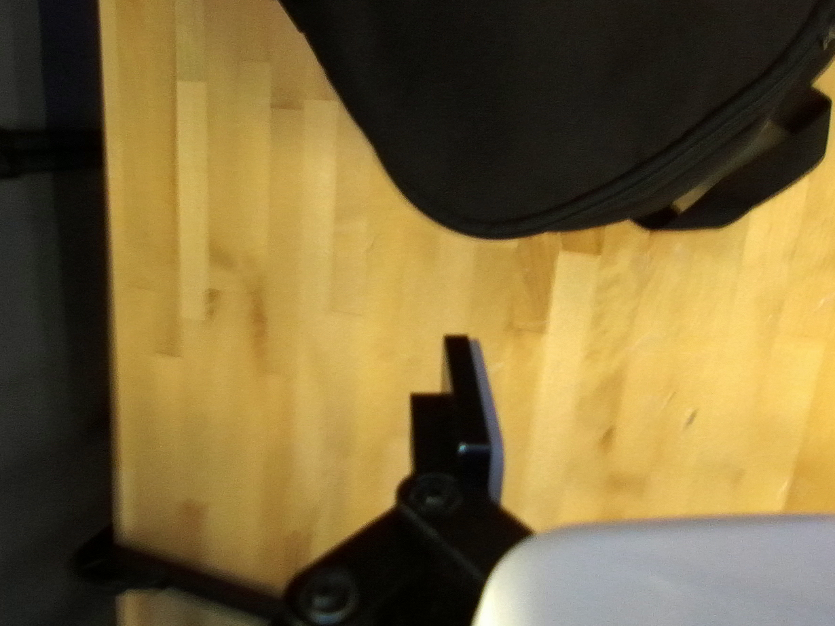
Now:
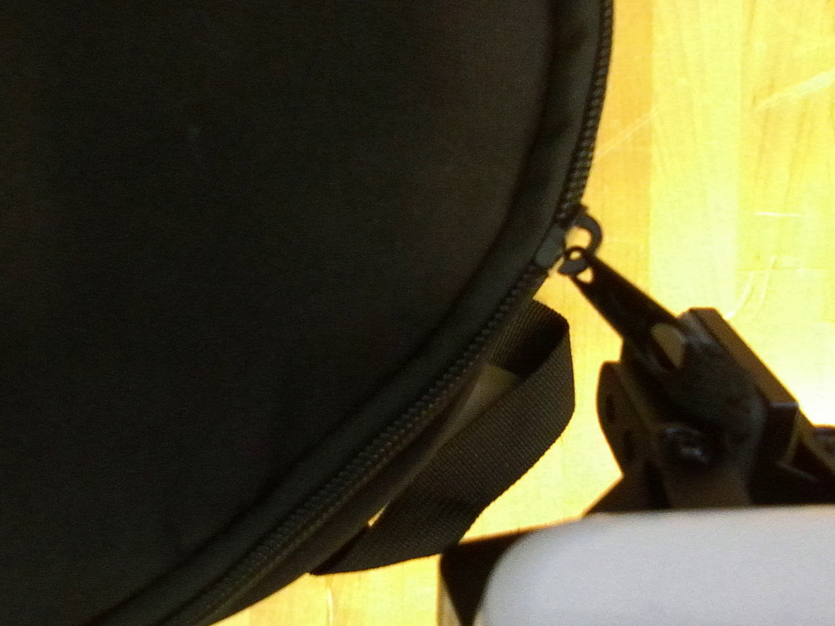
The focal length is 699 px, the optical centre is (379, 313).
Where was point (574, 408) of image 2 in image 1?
[825, 153]
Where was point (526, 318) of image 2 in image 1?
[802, 102]
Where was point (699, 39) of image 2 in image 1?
out of view
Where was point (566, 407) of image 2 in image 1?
[820, 152]
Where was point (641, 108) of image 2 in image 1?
out of view
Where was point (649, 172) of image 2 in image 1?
out of view
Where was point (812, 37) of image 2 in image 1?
out of view
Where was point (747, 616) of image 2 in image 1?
on the gripper
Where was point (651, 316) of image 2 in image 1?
on the gripper
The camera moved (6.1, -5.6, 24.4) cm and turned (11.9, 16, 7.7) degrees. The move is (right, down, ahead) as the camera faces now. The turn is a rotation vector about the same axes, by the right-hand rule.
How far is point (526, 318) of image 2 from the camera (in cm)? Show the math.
In image 1: (802, 102)
Lens distortion: small
With the camera's turn undone = (802, 102) rotated by (-11.9, -16, -7.7) degrees = (540, 233)
Disparity in y = 233 − 318 = -85 px
Pixels from centre = 233 − 313 = -80 px
Depth = (focal length × move down − pixels from centre × move ahead) ÷ disparity = (699 × (-5.6) − (-80) × 24.4) ÷ (-85) = (-3914.4 − (-1952)) ÷ (-85) = -1962.4 ÷ (-85) = 23.1 cm
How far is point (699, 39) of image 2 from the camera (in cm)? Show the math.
In image 1: out of view, so can't triangulate
Depth ≈ 23.1 cm
